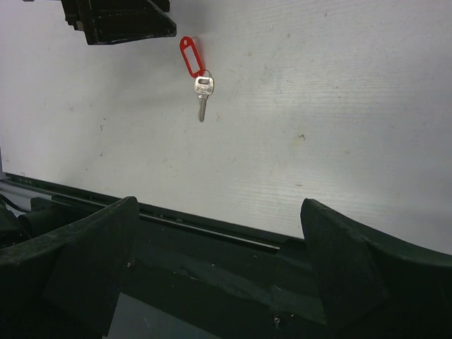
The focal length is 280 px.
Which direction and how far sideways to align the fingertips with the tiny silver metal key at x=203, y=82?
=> 2.3cm left.
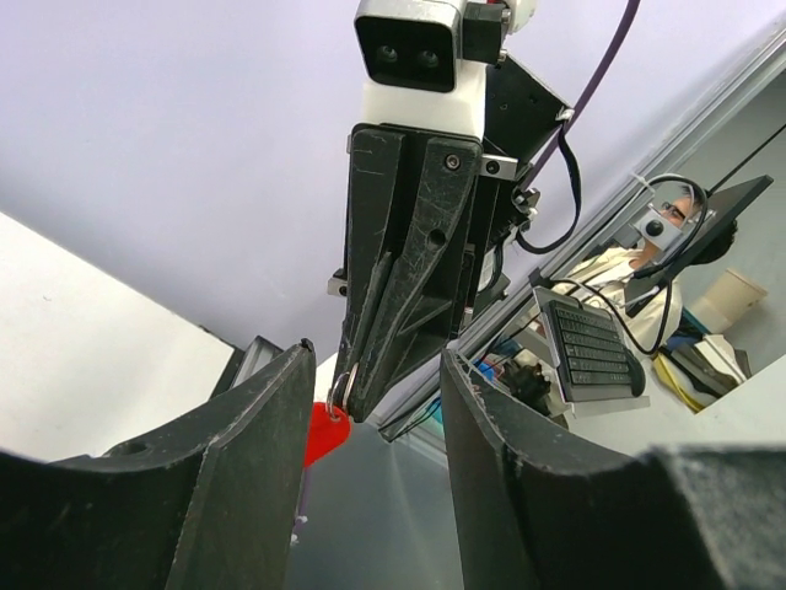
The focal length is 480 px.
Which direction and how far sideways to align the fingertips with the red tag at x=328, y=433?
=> 1.9cm left.
